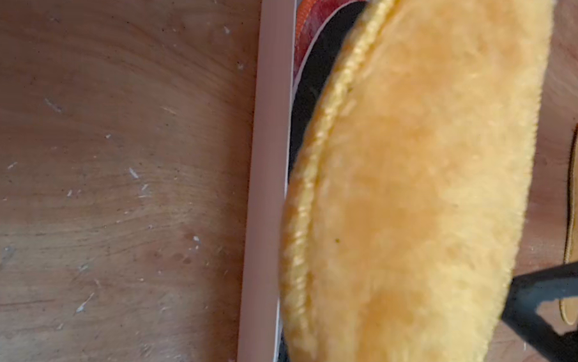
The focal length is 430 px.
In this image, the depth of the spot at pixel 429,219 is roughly 10.0 cm.
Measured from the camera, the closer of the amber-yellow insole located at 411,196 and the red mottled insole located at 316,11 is the amber-yellow insole.
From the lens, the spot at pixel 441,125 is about 9.9 cm away.
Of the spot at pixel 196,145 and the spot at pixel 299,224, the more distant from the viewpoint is the spot at pixel 196,145.
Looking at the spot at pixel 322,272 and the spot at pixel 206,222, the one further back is the spot at pixel 206,222.
